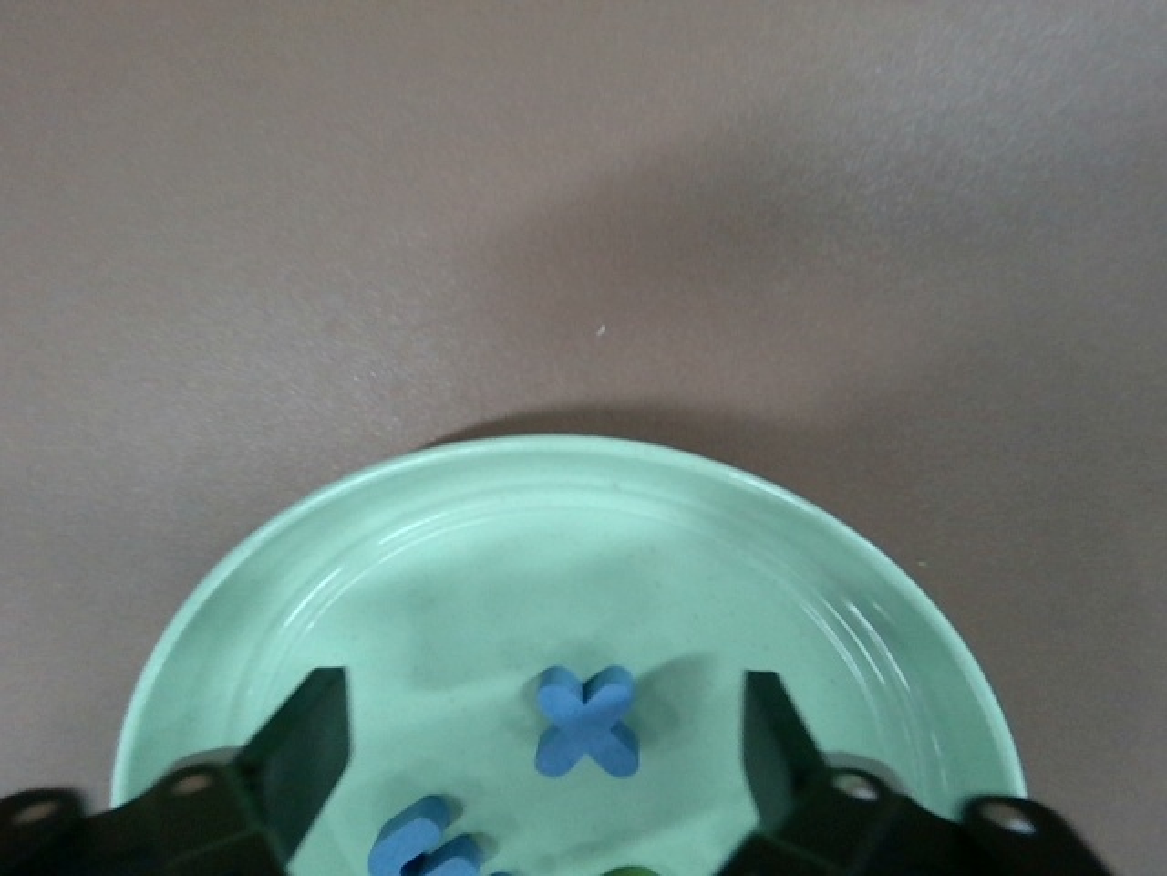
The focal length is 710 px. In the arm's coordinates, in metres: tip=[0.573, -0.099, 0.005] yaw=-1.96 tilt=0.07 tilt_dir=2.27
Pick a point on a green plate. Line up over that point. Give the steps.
Green plate: pixel (456, 570)
Going straight down, the gripper lands at: (545, 712)
Error right in the image ~ -0.019 m
Error up in the image ~ 0.034 m
Image right, in the arm's axes = (cos(yaw), sin(yaw)) = (cos(-1.96), sin(-1.96)) = (-0.379, -0.925)
Image up, in the arm's axes = (-sin(yaw), cos(yaw)) = (0.925, -0.379)
Move = error right * image right + error up * image up = -0.019 * (-0.379, -0.925) + 0.034 * (0.925, -0.379) = (0.039, 0.005) m
Target = tip + move = (0.573, -0.099) + (0.039, 0.005) = (0.612, -0.094) m
Length of the move = sqrt(0.039**2 + 0.005**2) = 0.039 m
Lined up before moving (within 0.02 m)? 0.039 >= 0.02, so no
